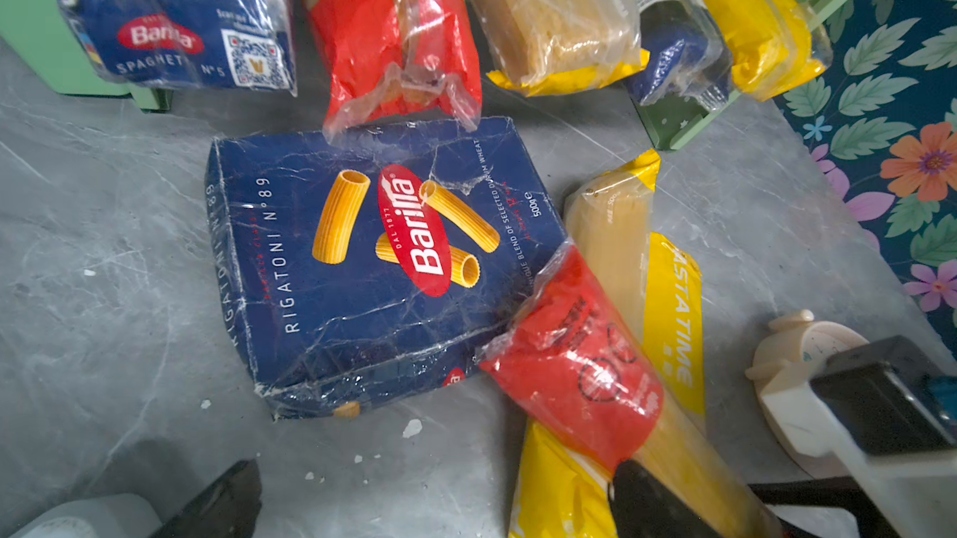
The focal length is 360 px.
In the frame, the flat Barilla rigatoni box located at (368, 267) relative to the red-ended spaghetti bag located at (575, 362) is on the left.
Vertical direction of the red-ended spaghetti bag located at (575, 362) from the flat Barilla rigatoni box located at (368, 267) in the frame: down
